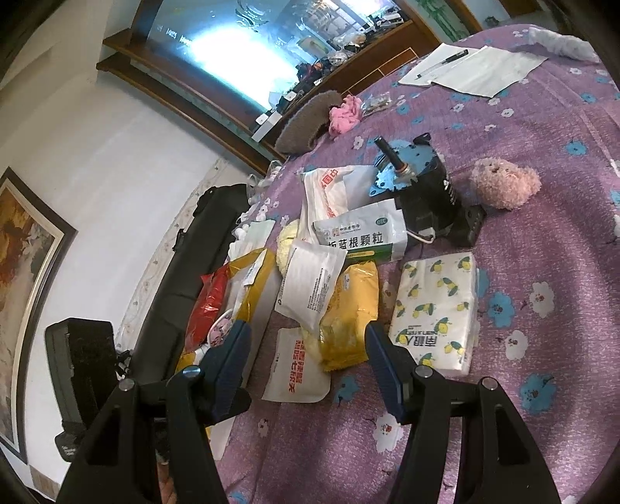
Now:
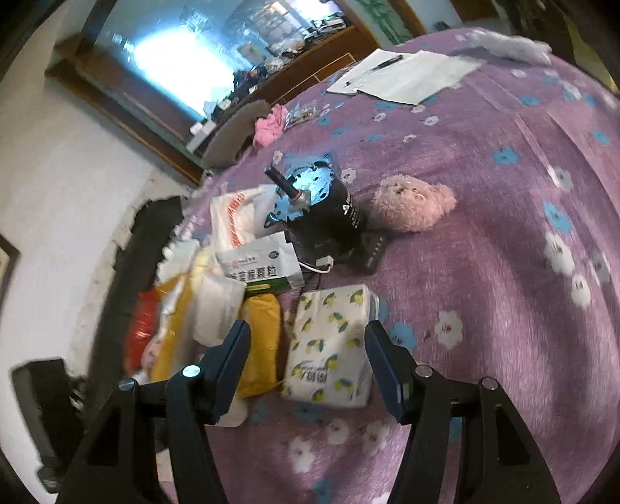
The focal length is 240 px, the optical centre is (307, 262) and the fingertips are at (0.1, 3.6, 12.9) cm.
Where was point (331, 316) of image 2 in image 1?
[440, 281]
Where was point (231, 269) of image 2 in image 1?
[331, 237]
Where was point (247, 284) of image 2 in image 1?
[348, 252]
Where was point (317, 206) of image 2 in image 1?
[423, 178]
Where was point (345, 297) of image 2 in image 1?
[453, 263]
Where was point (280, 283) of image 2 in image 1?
[385, 251]
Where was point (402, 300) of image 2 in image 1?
[500, 271]
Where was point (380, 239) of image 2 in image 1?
[478, 215]
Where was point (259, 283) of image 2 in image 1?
[362, 250]
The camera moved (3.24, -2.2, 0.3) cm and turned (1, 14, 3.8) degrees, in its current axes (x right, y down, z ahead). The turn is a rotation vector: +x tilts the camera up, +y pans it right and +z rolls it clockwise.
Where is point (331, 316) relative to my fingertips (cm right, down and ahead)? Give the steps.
Match in image 1: (440, 281)
Lens distortion: too large to triangulate
Estimated depth ≈ 13.7 cm
Right of the camera = (x − centre x) × depth / focal length = (331 − 307) × 13.7 / 240 = 1.4 cm
Down from the camera = (y − centre y) × depth / focal length = (316 − 262) × 13.7 / 240 = 3.1 cm
From the fingertips = (right, down, depth) − fingertips = (1.4, 3.1, 13.7) − (0.1, 3.6, 12.9) = (1.3, -0.5, 0.8) cm
Is that point where the fingertips would close? maybe
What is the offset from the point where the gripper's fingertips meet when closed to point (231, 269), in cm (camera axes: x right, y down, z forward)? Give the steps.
Match in image 1: (331, 237)
Lens distortion: too large to triangulate
Estimated depth ≈ 18.9 cm
Right of the camera ≈ -6.2 cm
Down from the camera ≈ 0.6 cm
From the fingertips = (right, down, depth) − fingertips = (-6.2, 0.6, 18.9) − (0.1, 3.6, 12.9) = (-6.3, -3.0, 6.0) cm
Is that point where the fingertips would close? no
